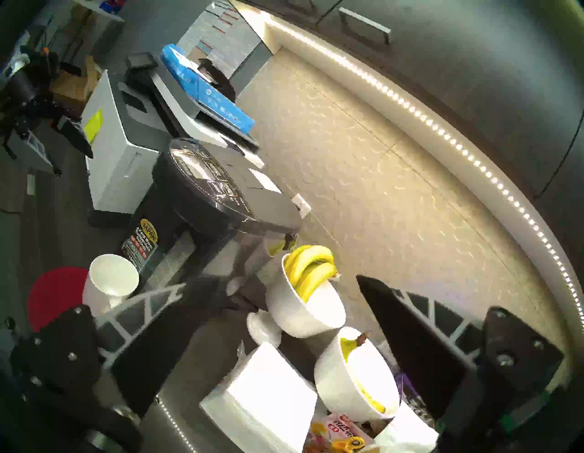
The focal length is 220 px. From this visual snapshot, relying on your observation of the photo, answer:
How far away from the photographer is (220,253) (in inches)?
11.35

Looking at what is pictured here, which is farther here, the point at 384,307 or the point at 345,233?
the point at 345,233

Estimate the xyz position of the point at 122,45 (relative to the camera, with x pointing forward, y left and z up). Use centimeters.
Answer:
(166.3, 159.8, 169.3)

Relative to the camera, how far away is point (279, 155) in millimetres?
789

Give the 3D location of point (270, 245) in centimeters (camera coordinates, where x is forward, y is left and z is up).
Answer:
(36.1, 2.9, -3.8)

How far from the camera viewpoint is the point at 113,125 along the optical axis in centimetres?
41.0

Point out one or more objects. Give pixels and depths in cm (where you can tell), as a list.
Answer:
- dark water dispenser (189, 196)
- white cup (110, 277): 32.7 cm

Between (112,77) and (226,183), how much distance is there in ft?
1.927

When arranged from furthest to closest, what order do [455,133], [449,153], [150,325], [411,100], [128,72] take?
1. [128,72]
2. [449,153]
3. [411,100]
4. [455,133]
5. [150,325]

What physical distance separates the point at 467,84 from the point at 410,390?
0.715 metres

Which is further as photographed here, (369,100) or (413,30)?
(369,100)

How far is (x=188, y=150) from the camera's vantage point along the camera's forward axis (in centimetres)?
27.5

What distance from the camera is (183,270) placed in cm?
30.2

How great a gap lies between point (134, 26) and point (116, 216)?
2.437 metres

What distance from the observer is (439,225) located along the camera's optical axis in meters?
0.562

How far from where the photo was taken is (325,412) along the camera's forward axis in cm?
43.9

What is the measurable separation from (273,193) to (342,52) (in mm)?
413

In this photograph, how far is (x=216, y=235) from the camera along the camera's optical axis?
26.6 centimetres
